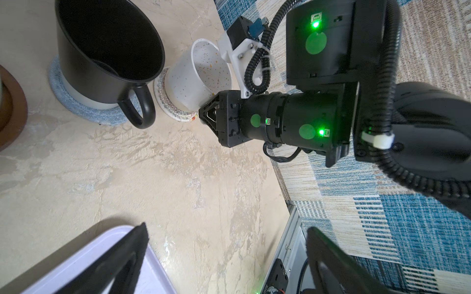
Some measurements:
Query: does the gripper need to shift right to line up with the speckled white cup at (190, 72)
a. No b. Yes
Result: a
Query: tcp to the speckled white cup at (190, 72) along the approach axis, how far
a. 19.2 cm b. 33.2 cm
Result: a
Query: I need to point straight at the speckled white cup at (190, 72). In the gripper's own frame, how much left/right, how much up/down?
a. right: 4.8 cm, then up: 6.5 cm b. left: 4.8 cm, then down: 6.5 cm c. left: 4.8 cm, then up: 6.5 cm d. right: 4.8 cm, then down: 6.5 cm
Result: c
